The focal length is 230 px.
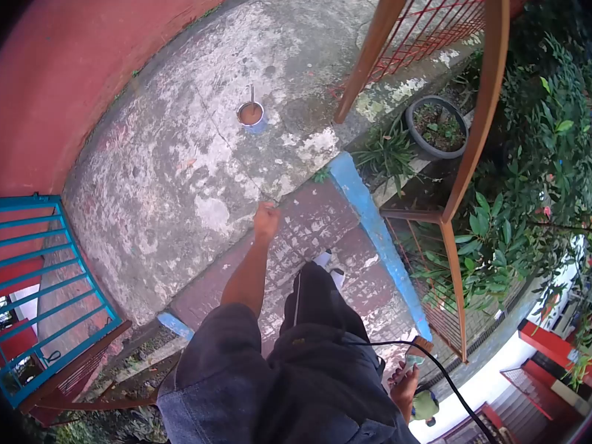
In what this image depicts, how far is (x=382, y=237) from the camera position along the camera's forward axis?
1.359m

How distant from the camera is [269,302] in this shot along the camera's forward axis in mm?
1466

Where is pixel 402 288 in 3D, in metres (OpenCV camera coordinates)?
(0.865, 0.541, 1.654)

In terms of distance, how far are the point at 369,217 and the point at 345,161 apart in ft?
1.210

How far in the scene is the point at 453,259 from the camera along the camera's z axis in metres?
0.705

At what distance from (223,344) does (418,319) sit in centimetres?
235.2

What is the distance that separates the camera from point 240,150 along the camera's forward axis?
0.917 m

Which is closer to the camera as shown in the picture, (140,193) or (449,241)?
(449,241)

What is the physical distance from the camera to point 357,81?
53.2 cm

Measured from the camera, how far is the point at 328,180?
1.130 m

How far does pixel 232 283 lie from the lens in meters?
0.459

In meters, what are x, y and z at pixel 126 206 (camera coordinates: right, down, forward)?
(-0.892, -0.078, 0.953)

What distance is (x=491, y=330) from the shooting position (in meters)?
2.657

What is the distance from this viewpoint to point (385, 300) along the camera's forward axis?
1.760 m

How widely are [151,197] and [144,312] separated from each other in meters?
0.667

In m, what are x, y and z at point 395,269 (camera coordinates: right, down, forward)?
(0.730, 0.349, 1.536)

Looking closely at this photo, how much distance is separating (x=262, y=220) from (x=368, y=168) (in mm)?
1155

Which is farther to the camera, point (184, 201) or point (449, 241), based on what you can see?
point (184, 201)

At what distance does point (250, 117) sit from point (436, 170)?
1.530m

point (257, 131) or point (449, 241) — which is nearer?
point (449, 241)

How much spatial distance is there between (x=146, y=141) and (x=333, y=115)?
35.66 inches
